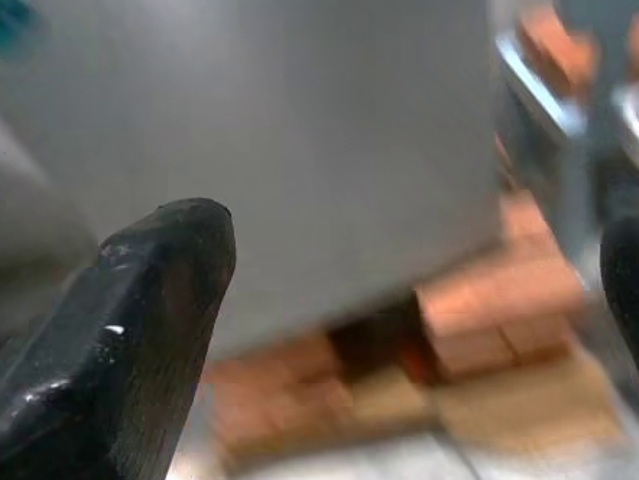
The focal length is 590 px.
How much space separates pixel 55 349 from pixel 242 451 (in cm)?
86.0

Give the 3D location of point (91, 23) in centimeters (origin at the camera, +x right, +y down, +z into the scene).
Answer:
(-17.3, -16.5, 45.7)

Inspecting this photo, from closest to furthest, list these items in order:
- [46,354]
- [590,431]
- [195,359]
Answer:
[46,354] < [195,359] < [590,431]

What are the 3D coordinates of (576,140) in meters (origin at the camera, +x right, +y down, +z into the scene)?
(0.363, -0.139, 0.795)

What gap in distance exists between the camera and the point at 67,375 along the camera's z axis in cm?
6.2

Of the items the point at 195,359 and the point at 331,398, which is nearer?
the point at 195,359

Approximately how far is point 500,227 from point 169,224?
720 millimetres

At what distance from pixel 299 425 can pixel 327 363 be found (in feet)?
0.32

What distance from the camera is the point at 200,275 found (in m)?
0.09

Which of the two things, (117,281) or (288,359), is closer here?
(117,281)

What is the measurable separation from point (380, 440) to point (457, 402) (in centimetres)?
13.4

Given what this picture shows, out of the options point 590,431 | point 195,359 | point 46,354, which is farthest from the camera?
point 590,431

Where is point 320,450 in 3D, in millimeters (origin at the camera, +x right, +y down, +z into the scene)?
(3, 299, 868)

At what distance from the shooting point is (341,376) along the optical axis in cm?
89.3

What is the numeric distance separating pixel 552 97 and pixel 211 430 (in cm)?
70.0

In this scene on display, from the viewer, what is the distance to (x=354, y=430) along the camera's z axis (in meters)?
0.85

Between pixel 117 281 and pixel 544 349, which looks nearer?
pixel 117 281

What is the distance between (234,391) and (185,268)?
0.84 m

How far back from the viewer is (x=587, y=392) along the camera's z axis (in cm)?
76.5

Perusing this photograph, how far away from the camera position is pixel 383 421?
829 millimetres

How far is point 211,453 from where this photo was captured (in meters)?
0.93

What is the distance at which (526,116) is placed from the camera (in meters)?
0.92

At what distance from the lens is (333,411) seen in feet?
2.83
